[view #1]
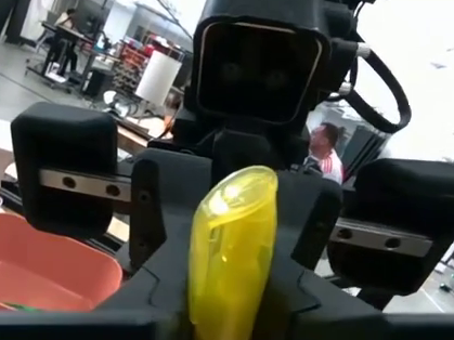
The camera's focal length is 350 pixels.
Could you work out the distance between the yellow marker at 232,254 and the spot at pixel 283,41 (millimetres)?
100
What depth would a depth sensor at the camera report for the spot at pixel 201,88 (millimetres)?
158
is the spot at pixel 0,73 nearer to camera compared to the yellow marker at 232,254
No
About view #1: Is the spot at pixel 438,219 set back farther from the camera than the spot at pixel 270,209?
Yes
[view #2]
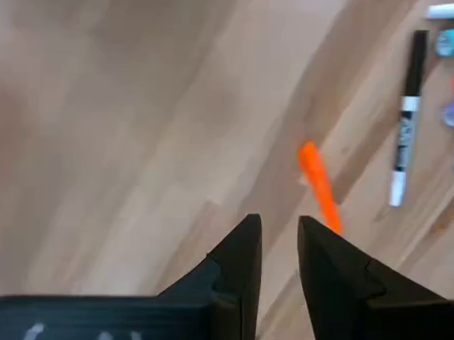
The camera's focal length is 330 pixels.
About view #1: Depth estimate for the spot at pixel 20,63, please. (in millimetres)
4978
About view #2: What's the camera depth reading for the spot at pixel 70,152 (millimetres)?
241
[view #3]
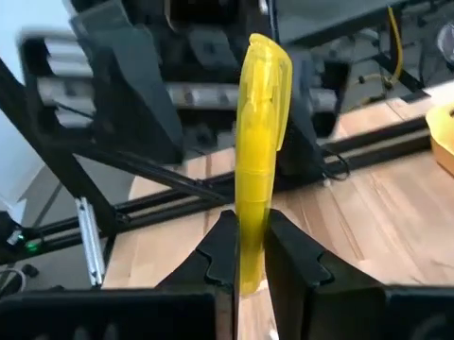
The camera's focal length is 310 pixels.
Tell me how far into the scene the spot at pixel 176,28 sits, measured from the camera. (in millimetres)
178
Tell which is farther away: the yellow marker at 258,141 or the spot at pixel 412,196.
spot at pixel 412,196
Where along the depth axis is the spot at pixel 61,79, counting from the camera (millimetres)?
155
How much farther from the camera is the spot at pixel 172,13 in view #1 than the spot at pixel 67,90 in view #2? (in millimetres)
4411
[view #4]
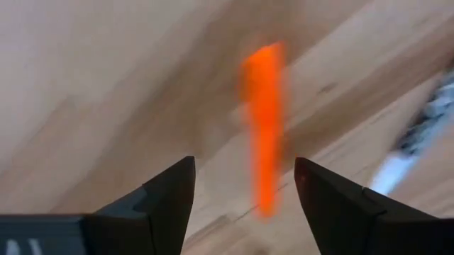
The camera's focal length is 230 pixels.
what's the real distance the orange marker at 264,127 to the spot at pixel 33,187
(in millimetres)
129
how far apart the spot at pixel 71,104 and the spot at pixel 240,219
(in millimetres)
105
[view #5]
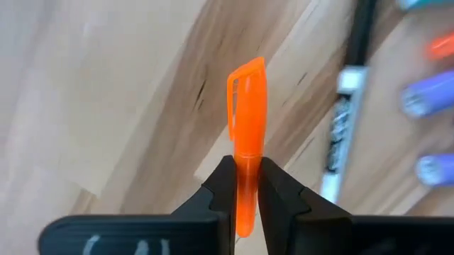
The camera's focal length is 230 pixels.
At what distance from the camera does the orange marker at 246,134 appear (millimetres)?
89
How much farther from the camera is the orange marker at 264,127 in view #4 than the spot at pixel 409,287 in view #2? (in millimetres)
51
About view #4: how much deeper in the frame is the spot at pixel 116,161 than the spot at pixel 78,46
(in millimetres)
22
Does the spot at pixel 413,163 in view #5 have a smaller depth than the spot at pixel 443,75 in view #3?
Yes
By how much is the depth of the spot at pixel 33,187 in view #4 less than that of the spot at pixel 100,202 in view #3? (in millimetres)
447
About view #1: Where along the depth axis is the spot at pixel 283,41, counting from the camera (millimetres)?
140
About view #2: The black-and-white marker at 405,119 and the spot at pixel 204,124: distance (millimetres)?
154
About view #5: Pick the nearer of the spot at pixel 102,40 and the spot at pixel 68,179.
spot at pixel 102,40
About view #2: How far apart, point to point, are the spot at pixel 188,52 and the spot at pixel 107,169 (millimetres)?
102
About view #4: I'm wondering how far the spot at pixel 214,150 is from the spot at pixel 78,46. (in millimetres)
75
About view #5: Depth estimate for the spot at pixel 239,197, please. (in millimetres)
96
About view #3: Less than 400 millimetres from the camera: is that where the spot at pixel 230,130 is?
Yes
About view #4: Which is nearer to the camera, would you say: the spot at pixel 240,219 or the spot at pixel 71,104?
spot at pixel 71,104
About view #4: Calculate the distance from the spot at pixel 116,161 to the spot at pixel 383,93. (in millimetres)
133
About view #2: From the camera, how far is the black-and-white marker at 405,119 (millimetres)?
241
